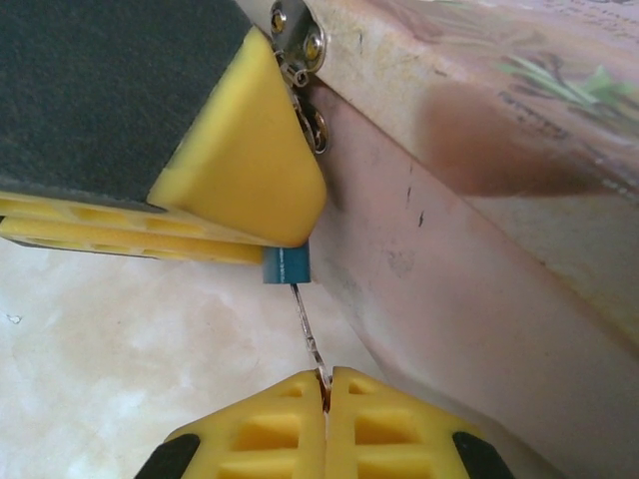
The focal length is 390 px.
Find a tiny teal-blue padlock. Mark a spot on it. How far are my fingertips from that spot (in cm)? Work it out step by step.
Where the fingertips would meet: at (322, 392), depth ≈ 9.3 cm
Tiny teal-blue padlock: at (285, 267), depth ≈ 9.0 cm
Forward = object depth - fingertip depth = 9.0 - 9.3 = -0.3 cm
Right of the fingertips ≈ -0.9 cm
Down from the fingertips ≈ -3.0 cm
Distance = √(forward² + right² + down²) = √((-0.3)² + (-0.9)² + (-3.0)²) = 3.1 cm
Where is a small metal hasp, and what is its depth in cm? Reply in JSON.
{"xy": [297, 45], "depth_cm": 8.5}
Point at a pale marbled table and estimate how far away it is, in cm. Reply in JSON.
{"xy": [120, 339], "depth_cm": 16.4}
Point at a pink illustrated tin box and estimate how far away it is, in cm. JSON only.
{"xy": [519, 200], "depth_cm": 5.4}
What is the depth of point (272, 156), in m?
0.070
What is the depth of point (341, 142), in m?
0.089
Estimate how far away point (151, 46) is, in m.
0.056
